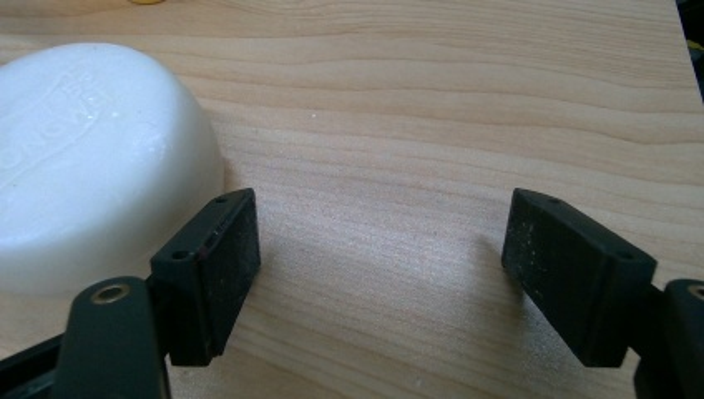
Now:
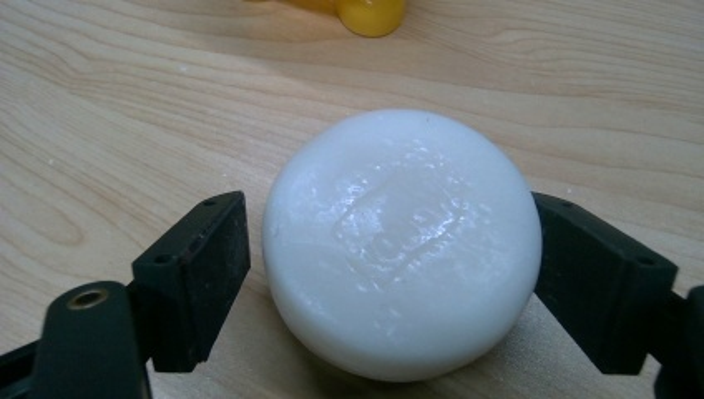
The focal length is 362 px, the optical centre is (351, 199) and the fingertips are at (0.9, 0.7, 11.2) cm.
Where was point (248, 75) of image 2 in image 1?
[13, 51]
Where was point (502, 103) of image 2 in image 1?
[265, 48]
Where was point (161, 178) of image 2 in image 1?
out of view
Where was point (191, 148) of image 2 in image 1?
out of view
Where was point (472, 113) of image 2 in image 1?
[234, 61]
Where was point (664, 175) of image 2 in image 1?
[404, 91]
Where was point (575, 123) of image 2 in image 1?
[330, 57]
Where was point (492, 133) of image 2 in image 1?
[250, 75]
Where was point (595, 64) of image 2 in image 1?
[359, 4]
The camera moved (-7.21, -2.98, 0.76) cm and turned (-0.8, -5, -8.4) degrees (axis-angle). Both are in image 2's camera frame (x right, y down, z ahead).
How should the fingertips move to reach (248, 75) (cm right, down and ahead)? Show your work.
In image 1: (13, 51)
Lens distortion: small
Without the rotation = (13, 51) rotated by (0.8, 5, 8.4) degrees = (89, 13)
Shift in x = 89 − 248 = -159 px
Pixels from centre = 89 − 351 = -262 px
Depth = (focal length × move right − pixels from centre × move ahead) / shift = (362 × (-7.21) − (-262) × 0.76) / (-159) = (-2610.02 − (-199.12)) / (-159) = -2410.9 / (-159) = 15.2 cm
Right of the camera = (x − centre x) × depth / focal length = (248 − 351) × 15.2 / 362 = -4.3 cm
Down from the camera = (y − centre y) × depth / focal length = (75 − 199) × 15.2 / 362 = -5.2 cm
Offset = (right, down, depth) − fingertips = (-4.3, -5.2, 15.2) − (0.9, 0.7, 11.2) = (-5.2, -5.9, 4.0) cm
Between the fingers? no
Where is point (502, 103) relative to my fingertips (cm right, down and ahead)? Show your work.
In image 1: (265, 48)
Lens distortion: small
Without the rotation = (265, 48) rotated by (0.8, 5, 8.4) degrees = (320, 36)
Shift in x = 320 − 502 = -182 px
Pixels from centre = 320 − 351 = -31 px
Depth = (focal length × move right − pixels from centre × move ahead) / shift = (362 × (-7.21) − (-31) × 0.76) / (-182) = (-2610.02 − (-23.56)) / (-182) = -2586.46 / (-182) = 14.2 cm
Right of the camera = (x − centre x) × depth / focal length = (502 − 351) × 14.2 / 362 = 5.9 cm
Down from the camera = (y − centre y) × depth / focal length = (103 − 199) × 14.2 / 362 = -3.8 cm
Offset = (right, down, depth) − fingertips = (5.9, -3.8, 14.2) − (0.9, 0.7, 11.2) = (5.0, -4.5, 3.0) cm
Between the fingers? no
